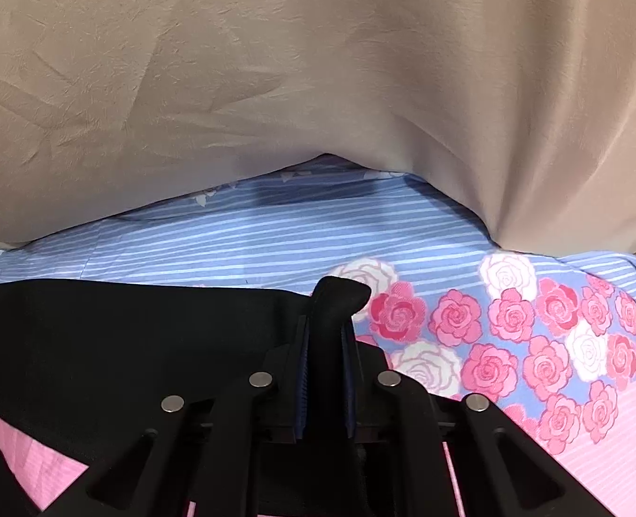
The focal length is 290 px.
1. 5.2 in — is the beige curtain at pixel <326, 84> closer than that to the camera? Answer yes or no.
Yes
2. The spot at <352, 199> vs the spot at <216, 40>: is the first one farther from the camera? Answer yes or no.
Yes
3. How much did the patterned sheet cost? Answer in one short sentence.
I can't tell its price from the photo.
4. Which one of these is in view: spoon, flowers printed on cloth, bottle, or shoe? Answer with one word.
Flowers
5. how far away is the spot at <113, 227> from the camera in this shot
Approx. 8 in
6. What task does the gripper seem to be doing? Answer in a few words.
Gripping black fabric, perhaps to fold it
